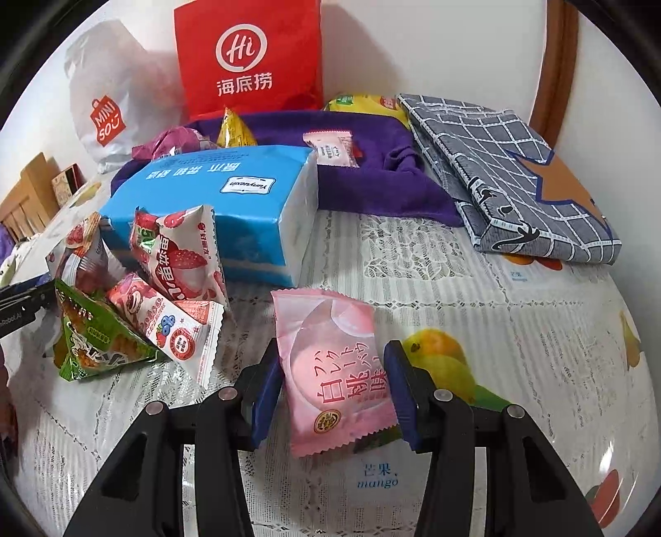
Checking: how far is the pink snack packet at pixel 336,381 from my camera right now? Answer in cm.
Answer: 9 centimetres
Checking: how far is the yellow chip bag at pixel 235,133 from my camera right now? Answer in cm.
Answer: 24 centimetres
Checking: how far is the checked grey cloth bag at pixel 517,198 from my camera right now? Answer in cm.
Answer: 18 centimetres
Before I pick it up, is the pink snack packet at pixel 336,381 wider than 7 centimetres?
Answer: No
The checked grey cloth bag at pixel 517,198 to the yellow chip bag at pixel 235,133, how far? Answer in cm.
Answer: 31 centimetres
